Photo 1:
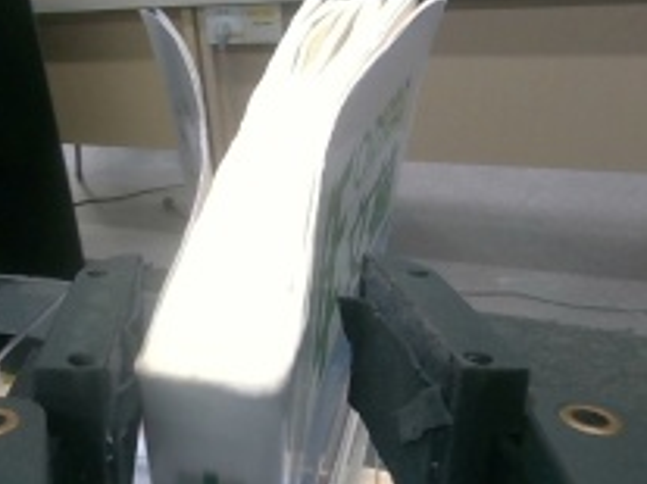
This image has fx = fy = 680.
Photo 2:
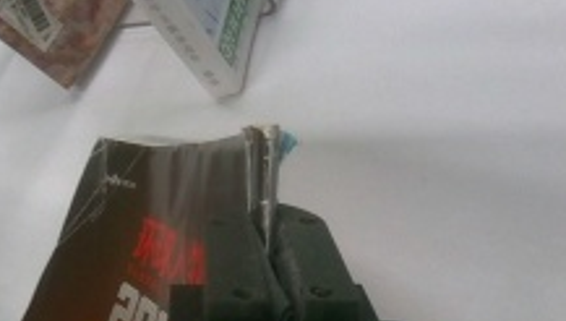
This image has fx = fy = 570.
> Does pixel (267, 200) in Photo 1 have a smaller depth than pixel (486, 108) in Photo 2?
yes
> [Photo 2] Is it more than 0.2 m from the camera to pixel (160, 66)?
yes
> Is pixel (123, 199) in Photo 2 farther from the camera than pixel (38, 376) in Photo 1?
yes
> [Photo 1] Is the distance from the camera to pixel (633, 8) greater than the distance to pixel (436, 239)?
no
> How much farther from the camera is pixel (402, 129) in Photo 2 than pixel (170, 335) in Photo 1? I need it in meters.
0.16 m
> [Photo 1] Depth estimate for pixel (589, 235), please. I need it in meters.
1.88 m
